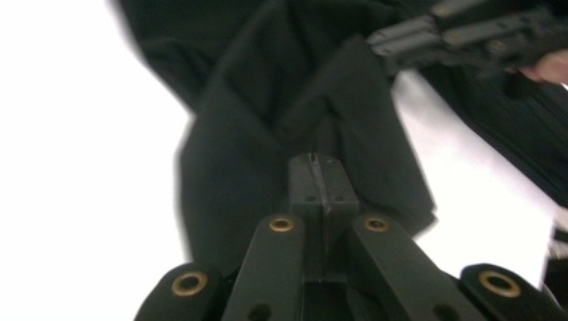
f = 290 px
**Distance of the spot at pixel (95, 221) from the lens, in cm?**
Its depth is about 11.1 centimeters.

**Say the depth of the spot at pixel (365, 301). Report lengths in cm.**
Estimated at 6.6 centimeters.

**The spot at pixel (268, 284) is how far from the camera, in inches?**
Roughly 2.0 inches.

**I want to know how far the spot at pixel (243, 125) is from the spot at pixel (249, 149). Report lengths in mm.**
Looks like 13 millimeters.

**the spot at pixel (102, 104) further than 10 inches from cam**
no

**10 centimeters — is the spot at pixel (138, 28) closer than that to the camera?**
no

